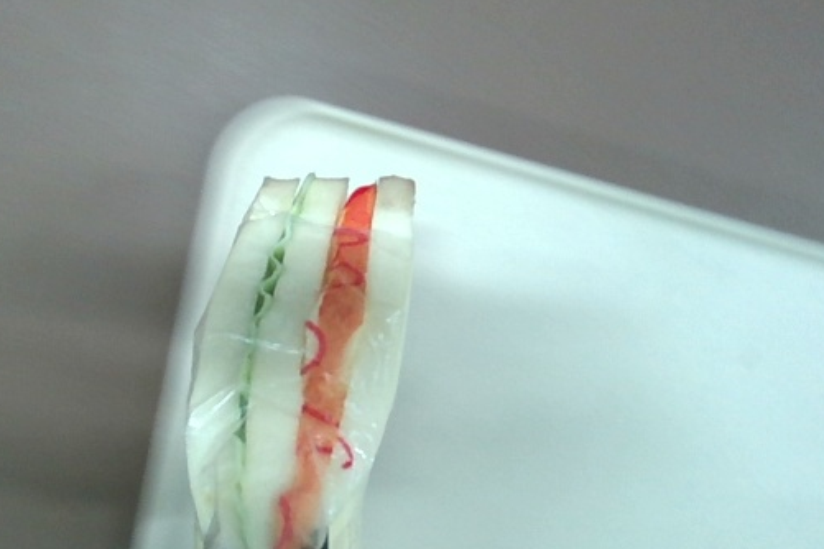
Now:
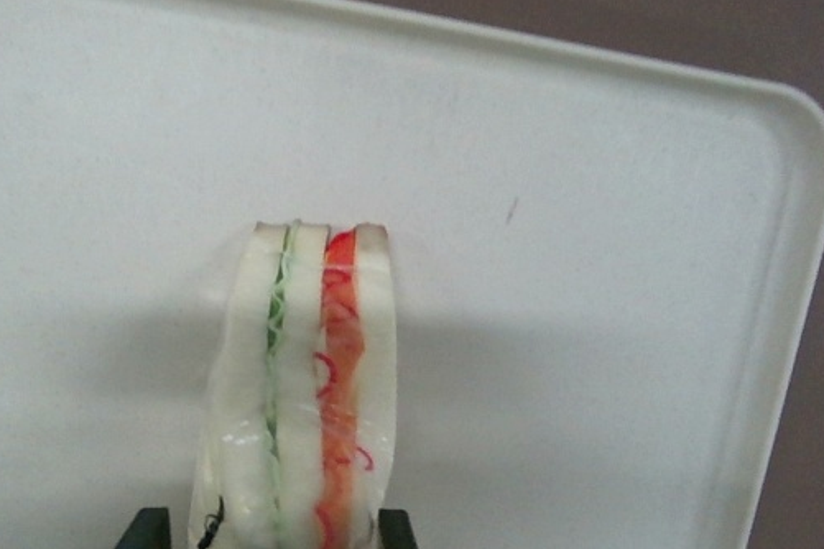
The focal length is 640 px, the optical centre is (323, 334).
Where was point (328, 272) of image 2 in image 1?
moved
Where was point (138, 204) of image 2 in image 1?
[490, 328]
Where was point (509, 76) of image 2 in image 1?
[775, 264]
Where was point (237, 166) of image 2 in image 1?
[565, 309]
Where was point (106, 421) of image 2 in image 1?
[432, 476]
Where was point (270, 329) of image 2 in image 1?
moved
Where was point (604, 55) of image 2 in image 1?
out of view
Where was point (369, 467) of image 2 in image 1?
moved
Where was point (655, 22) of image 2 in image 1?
out of view
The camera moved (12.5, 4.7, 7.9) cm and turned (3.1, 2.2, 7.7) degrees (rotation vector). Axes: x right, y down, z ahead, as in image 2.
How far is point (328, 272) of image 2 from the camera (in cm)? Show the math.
In image 1: it moved, so can't triangulate
Depth by eye ≈ 19.2 cm
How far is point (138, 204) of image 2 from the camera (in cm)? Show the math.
In image 1: (490, 328)
Lens distortion: small
With the camera's turn undone = (490, 328) rotated by (-3.1, -2.2, -7.7) degrees = (464, 342)
Disparity in x = 464 - 138 = 326 px
Pixels from centre = 464 - 323 = 141 px
Depth = (focal length × move right - pixels from centre × move ahead) / disparity = (640 × 12.5 - 141 × 7.9) / 326 = (8000 - 1113.9) / 326 = 6886.1 / 326 = 21.1 cm
